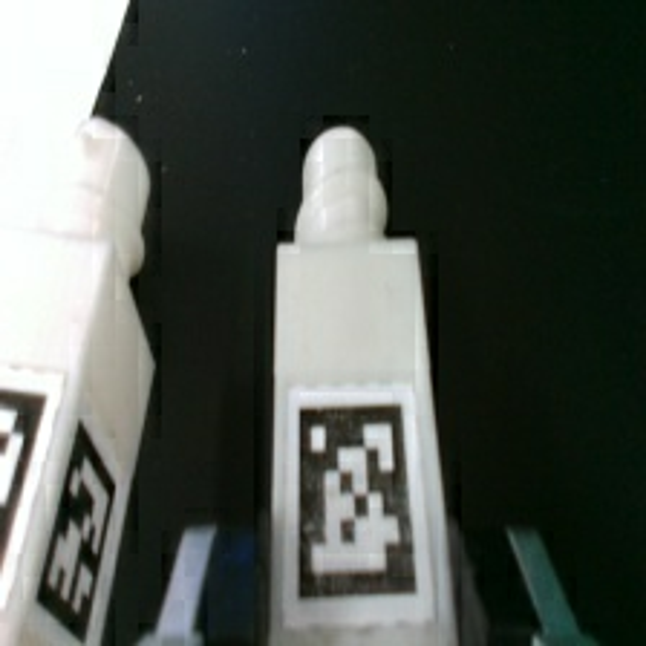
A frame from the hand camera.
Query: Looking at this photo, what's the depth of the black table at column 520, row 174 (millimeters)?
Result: roughly 147 millimeters
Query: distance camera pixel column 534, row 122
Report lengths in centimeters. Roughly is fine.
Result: roughly 15 centimeters
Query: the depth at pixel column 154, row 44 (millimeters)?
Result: roughly 163 millimeters
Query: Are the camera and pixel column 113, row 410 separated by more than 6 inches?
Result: no
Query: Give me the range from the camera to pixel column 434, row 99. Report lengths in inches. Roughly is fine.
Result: roughly 6 inches
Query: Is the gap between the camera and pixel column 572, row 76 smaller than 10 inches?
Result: yes
